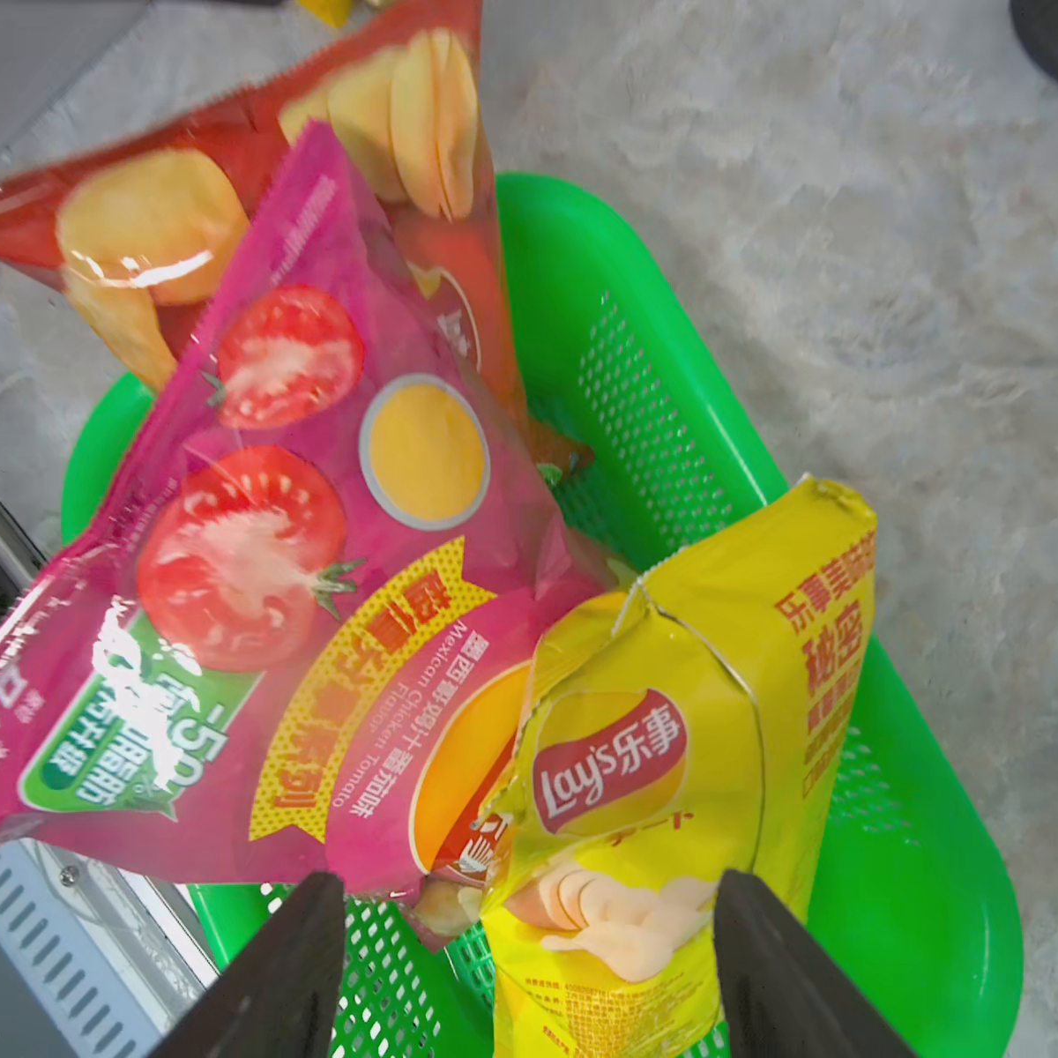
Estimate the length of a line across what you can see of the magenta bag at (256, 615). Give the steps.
True size ≈ 13.2 cm
Opposite edges: (101, 512), (490, 771)
Apparent size = √((490 − 101)² + (771 − 512)²) = 467 px
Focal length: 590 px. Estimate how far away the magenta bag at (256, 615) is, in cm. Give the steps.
Distance from the camera = focal length × true size ÷ apparent size = 590 × 13.2 ÷ 467 = 16.7 cm
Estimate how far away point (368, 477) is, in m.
0.161
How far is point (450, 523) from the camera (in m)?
0.173
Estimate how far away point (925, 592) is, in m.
0.315
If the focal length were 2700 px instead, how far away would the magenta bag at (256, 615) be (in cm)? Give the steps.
Distance from the camera = focal length × true size ÷ apparent size = 2700 × 13.2 ÷ 467 = 76.3 cm
